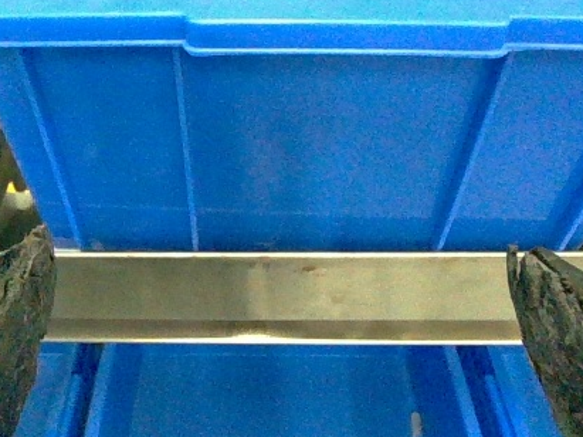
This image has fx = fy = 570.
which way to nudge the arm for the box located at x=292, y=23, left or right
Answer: Looks like right.
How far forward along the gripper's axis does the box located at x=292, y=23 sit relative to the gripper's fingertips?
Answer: Looks like 12.0 centimetres.
